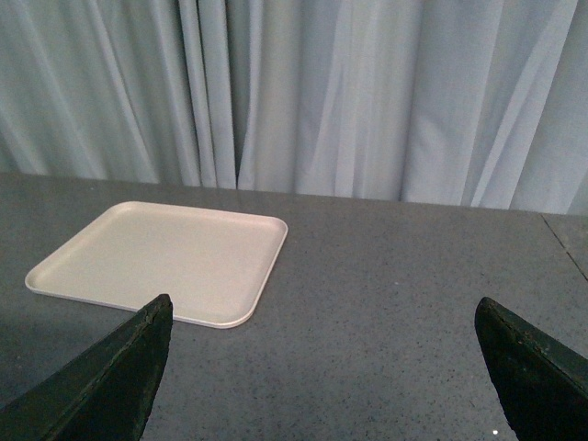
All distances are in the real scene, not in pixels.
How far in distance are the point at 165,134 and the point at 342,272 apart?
0.431 meters

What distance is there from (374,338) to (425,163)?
0.323 metres

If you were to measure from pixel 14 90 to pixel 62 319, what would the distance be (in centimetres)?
52.1

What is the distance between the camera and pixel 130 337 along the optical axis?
0.258ft

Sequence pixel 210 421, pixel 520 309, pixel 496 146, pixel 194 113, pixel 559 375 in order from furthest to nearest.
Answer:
pixel 194 113
pixel 496 146
pixel 520 309
pixel 210 421
pixel 559 375

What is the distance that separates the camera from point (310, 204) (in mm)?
651

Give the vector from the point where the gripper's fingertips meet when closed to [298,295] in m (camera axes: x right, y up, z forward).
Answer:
(-0.003, -0.064, 0.350)

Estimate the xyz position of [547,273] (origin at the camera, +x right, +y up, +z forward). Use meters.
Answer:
(0.335, -0.064, 0.480)

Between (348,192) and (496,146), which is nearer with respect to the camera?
(496,146)

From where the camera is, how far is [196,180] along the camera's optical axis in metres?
0.715

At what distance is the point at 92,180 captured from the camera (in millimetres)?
752

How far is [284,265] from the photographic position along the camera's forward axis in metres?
0.500

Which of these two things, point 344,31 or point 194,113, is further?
point 194,113

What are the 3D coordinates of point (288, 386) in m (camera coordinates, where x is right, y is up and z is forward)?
(-0.005, -0.154, 0.347)

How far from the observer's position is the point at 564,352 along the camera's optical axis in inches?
2.97

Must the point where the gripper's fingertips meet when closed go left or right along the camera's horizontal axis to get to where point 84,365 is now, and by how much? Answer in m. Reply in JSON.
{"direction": "left", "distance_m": 0.049}

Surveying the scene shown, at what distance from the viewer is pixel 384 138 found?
2.008 feet

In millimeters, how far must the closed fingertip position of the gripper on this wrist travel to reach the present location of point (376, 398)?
280

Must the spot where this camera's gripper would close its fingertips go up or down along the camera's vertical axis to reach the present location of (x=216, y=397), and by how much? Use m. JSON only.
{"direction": "down", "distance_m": 0.138}

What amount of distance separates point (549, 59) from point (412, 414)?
460 millimetres

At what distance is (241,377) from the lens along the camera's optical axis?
1.165 feet

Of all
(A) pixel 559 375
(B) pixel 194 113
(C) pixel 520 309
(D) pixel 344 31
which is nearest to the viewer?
(A) pixel 559 375

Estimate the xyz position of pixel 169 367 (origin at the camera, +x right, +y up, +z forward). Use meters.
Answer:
(-0.126, -0.143, 0.366)

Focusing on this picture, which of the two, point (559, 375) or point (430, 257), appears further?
point (430, 257)

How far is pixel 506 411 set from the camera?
8.6cm

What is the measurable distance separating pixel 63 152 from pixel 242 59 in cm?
44.1

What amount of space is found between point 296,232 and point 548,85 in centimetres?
39.8
